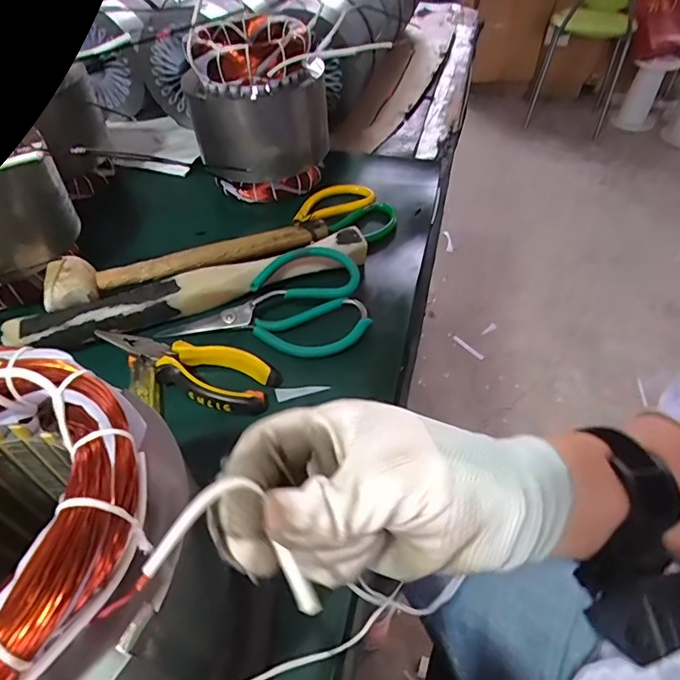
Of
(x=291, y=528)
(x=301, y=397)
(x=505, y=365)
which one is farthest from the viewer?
(x=505, y=365)

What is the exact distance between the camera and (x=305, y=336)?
0.42 m

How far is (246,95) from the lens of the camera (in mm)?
489

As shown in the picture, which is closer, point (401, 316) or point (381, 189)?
point (401, 316)

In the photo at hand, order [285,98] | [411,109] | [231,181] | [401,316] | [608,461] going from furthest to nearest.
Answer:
[411,109] → [231,181] → [285,98] → [401,316] → [608,461]

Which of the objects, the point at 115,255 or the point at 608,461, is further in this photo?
the point at 115,255

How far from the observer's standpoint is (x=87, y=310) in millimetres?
410

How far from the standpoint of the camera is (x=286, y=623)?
264mm

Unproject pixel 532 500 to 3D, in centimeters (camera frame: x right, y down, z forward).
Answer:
(8.3, 6.9, 20.9)

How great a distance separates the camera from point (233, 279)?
44.4cm

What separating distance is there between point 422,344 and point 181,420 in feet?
4.07

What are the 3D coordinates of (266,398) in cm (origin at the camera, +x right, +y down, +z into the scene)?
(-5.8, 4.7, 38.1)

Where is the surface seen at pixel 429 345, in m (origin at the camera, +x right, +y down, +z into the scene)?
(0.285, 0.018, 1.533)

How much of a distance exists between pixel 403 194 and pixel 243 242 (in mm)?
237

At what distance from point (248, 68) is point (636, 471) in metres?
0.47

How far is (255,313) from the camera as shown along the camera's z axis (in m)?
0.43

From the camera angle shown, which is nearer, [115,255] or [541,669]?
[541,669]

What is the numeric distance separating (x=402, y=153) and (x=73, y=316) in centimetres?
46.6

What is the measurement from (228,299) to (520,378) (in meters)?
1.16

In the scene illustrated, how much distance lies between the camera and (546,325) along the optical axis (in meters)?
1.50

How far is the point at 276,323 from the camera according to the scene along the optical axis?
42.7 centimetres

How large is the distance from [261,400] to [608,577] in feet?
0.81

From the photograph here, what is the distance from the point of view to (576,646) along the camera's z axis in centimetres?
41.0
